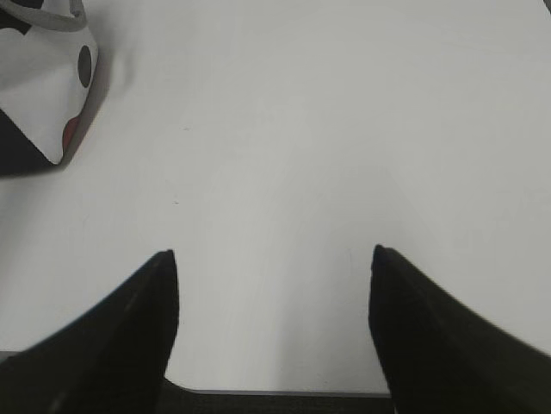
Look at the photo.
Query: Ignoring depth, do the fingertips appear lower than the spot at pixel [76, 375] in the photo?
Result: No.
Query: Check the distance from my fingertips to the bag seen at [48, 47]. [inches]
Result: Around 16in, I'd say.
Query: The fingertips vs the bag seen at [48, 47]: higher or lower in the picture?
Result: The fingertips are lower in the picture.
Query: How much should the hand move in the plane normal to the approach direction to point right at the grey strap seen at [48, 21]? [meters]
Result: Move 0.20m to the left and 0.05m up.
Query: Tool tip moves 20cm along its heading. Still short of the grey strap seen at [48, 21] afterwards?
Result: Yes.
